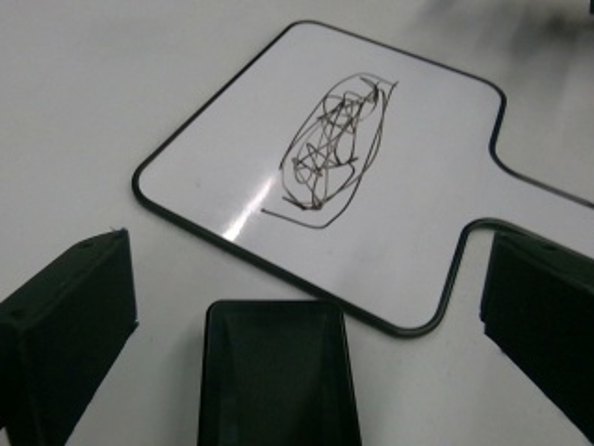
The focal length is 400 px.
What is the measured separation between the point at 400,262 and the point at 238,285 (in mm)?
76

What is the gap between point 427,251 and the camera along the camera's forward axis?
0.645 ft

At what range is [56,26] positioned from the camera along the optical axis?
28.0 centimetres

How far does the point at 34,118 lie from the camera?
0.736 ft

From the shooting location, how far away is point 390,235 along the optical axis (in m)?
0.200

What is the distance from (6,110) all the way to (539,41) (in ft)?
1.278

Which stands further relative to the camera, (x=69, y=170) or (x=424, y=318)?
(x=69, y=170)

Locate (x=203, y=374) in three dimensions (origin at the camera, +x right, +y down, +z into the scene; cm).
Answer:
(-3.0, 4.9, 12.8)

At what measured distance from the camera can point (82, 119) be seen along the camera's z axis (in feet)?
0.747

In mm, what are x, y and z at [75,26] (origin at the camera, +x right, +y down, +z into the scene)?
(-161, -143, 282)

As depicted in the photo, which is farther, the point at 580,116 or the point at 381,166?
the point at 580,116

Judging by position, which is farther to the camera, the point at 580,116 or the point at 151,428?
the point at 580,116

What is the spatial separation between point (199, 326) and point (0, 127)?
16.8 cm

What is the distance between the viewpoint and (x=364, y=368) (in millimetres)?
164

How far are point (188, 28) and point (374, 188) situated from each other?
0.631 feet

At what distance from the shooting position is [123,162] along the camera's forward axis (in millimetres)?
213

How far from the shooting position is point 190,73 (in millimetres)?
264

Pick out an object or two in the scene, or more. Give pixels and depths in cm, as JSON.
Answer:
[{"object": "black eraser block", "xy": [277, 372], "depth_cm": 13.0}, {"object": "small white paddle-shaped whiteboard", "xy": [232, 158], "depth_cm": 21.9}, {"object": "black scribble", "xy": [335, 149], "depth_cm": 23.1}]
